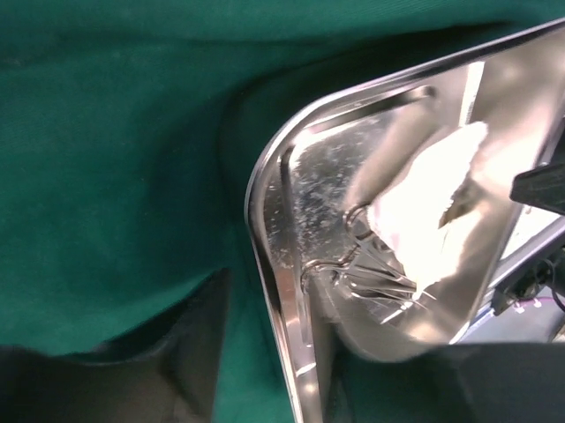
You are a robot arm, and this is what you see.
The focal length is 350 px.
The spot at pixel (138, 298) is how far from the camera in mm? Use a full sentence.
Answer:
The camera is separated from the spot at pixel (138, 298) by 147 mm.
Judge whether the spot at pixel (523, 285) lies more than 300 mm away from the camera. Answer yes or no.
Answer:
yes
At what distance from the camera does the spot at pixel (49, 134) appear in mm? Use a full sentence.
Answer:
The distance from the camera to the spot at pixel (49, 134) is 99 mm.
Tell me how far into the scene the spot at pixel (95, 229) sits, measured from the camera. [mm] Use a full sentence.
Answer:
The camera is separated from the spot at pixel (95, 229) by 121 mm.
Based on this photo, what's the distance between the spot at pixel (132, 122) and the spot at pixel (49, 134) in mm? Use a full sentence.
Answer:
The straight-line distance between the spot at pixel (132, 122) and the spot at pixel (49, 134) is 23 mm.
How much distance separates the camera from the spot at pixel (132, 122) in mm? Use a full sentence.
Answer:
The distance between the lens and the spot at pixel (132, 122) is 108 mm.
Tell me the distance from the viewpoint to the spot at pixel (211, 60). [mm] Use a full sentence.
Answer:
The spot at pixel (211, 60) has a depth from the camera of 110 mm.
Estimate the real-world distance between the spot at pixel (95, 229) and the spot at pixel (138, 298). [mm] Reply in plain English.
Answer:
Straight-line distance, the spot at pixel (95, 229) to the spot at pixel (138, 298): 40 mm.
